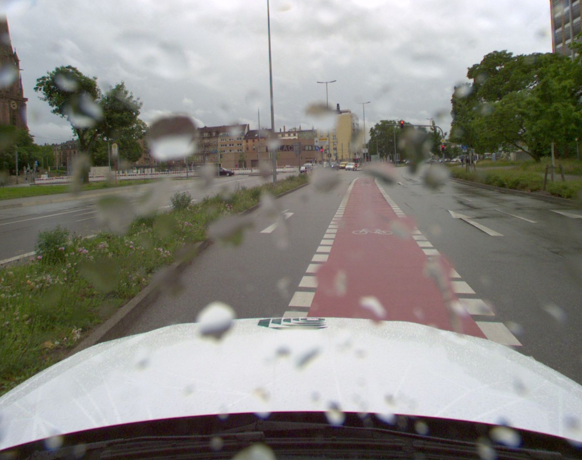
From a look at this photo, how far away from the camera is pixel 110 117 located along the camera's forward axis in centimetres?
3662

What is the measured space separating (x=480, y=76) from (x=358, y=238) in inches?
3043

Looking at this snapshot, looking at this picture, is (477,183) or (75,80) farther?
(75,80)

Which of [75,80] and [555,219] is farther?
[75,80]

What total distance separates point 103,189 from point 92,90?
11076 millimetres

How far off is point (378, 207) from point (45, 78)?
3414cm

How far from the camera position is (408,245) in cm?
778

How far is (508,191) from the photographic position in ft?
67.0

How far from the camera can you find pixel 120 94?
122 feet

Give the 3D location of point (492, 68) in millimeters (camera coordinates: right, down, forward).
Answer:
(36213, -28566, 70638)

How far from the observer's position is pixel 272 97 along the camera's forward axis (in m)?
23.6

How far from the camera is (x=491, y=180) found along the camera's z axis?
24.1m

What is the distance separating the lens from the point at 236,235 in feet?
30.0

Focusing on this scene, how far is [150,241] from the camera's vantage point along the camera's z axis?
282 inches

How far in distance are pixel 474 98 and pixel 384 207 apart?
68.3 metres

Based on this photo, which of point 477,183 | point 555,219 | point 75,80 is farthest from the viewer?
point 75,80

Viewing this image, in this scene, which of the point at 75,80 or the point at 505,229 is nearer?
the point at 505,229

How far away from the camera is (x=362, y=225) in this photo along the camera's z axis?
1047 centimetres

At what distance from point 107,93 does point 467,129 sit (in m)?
31.7

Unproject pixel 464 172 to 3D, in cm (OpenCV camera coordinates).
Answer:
(1367, -455, 3229)

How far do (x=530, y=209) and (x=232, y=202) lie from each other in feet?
31.2

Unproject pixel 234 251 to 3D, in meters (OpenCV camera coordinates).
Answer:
(-1.02, 0.35, 7.44)

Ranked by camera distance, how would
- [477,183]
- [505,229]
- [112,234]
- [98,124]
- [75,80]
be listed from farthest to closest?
[98,124] → [75,80] → [477,183] → [505,229] → [112,234]
